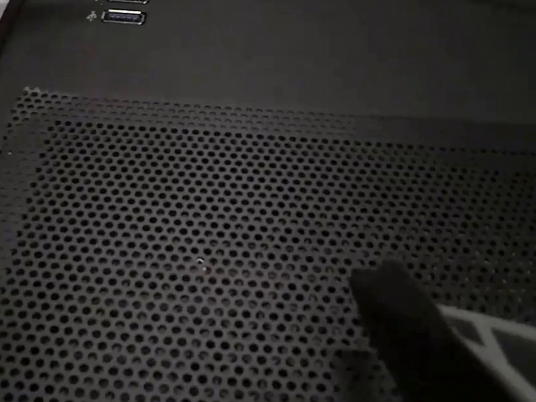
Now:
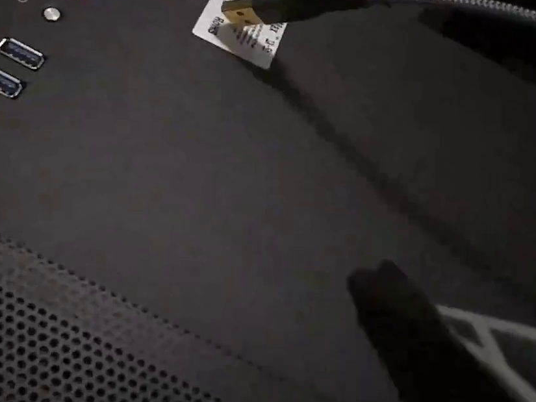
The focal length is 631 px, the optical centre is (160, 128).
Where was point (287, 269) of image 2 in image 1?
[419, 57]
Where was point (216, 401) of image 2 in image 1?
[426, 149]
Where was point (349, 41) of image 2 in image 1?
out of view
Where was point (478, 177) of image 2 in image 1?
out of view
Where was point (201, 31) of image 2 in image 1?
out of view
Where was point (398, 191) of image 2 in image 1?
out of view
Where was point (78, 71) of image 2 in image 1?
out of view
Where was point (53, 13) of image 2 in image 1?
out of view
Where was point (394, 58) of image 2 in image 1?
out of view
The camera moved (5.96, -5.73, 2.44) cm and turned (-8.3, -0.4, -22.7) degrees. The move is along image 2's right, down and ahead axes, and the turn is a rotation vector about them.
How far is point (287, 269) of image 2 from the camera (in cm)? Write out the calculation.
Same point in image 1: (419, 57)
Lens distortion: small
Corrected for the turn = (419, 57) rotated by (8.3, 0.4, 22.7) degrees = (453, 74)
Disparity in y = 74 - 269 = -195 px
Pixels from centre = 74 - 128 = -54 px
Depth = (focal length * move down - pixels from centre * move ahead) / disparity = (631 * (-5.73) - (-54) * 2.44) / (-195) = (-3615.63 - (-131.76)) / (-195) = -3483.87 / (-195) = 17.9 cm
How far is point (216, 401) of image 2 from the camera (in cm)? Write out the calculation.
Same point in image 1: (426, 149)
Lens distortion: too large to triangulate
Estimated depth: about 15.3 cm
